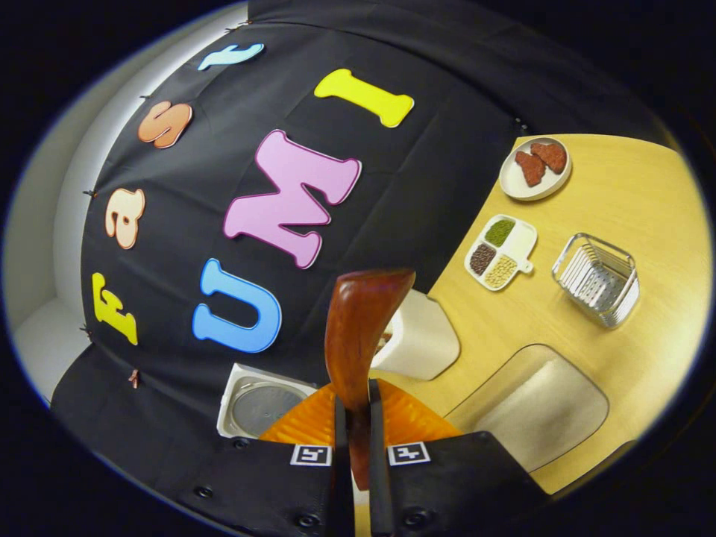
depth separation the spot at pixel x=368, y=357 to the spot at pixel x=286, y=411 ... 35.8 cm
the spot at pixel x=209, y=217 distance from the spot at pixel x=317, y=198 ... 33.6 cm
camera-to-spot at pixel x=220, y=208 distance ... 59.7 cm
